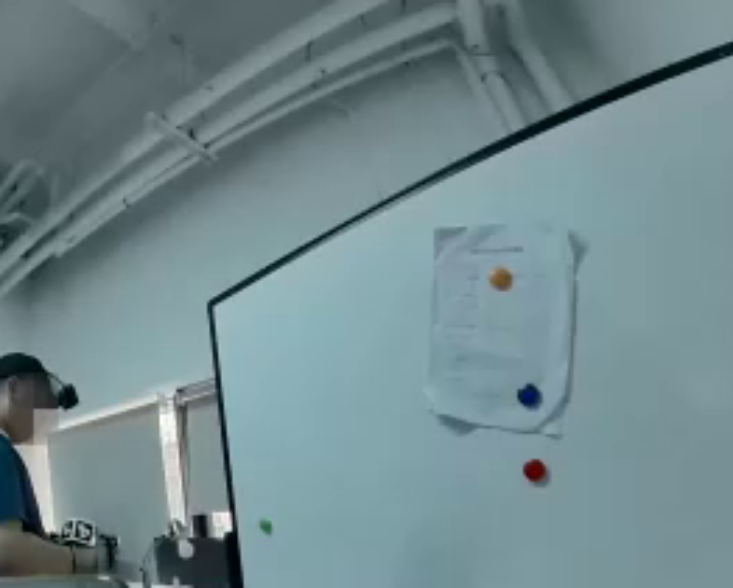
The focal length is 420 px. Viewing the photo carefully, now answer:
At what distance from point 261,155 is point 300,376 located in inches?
60.93

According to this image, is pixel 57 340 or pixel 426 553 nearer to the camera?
pixel 426 553

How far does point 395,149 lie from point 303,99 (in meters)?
0.462

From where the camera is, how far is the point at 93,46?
6.421 feet

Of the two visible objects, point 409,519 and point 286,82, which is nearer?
point 409,519

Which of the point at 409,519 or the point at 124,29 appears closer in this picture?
the point at 409,519

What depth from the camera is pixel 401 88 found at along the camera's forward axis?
1863 mm

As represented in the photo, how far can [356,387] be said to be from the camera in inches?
29.05

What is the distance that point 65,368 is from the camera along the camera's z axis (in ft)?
7.445

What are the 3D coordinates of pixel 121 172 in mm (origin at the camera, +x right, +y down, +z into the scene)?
(-1202, -695, 1979)

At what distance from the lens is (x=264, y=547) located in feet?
2.442

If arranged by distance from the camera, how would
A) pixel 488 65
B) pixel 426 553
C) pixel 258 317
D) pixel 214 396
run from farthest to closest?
pixel 214 396 > pixel 488 65 > pixel 258 317 > pixel 426 553

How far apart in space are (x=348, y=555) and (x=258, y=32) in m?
2.405

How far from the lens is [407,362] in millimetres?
704

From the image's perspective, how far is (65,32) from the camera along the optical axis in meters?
1.824

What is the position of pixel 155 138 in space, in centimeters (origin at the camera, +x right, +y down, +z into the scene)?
(-89.3, -74.8, 177.4)

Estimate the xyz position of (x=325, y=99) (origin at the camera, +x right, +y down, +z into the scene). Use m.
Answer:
(-0.149, -0.902, 1.998)

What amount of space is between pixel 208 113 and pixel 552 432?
75.53 inches

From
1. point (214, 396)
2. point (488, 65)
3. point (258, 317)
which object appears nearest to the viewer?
point (258, 317)

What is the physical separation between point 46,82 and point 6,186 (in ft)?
2.242

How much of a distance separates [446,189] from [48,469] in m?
3.038

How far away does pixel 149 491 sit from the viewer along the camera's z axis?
1.853m

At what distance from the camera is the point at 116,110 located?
7.386ft
